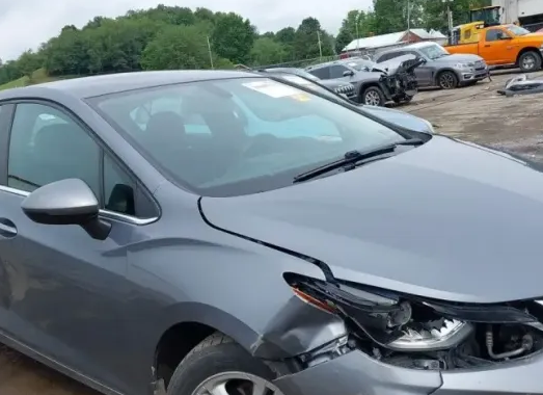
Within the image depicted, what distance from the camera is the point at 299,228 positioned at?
2.25 metres

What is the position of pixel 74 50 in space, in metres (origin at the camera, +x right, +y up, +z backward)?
(-11.97, 8.91, -42.06)

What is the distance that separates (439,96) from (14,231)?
1811cm

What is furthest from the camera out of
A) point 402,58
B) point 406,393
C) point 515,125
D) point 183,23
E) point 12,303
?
point 183,23

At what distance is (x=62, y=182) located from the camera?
2.60 meters

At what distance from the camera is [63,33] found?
155 feet

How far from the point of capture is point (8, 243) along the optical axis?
10.3 ft

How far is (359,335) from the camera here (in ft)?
6.49

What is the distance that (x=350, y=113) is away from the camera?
3680 millimetres

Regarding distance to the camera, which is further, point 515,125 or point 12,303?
point 515,125

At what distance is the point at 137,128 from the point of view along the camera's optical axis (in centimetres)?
290

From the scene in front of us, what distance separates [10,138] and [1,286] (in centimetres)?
73

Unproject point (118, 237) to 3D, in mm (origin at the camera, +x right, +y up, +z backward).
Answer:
(-578, -152, -2606)

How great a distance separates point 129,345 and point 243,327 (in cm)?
69

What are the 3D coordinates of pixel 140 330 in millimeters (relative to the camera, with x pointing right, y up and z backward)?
(-482, -488, -2524)

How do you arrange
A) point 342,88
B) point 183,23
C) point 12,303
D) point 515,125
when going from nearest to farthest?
point 12,303, point 515,125, point 342,88, point 183,23

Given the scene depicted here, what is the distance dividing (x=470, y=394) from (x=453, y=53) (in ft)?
80.6

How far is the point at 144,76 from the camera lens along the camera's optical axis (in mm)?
3524

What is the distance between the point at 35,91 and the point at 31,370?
1623mm

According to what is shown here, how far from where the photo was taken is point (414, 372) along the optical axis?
188 cm

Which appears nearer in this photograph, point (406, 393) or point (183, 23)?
point (406, 393)

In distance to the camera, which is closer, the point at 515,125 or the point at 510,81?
the point at 515,125

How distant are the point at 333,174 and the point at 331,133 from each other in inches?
22.5
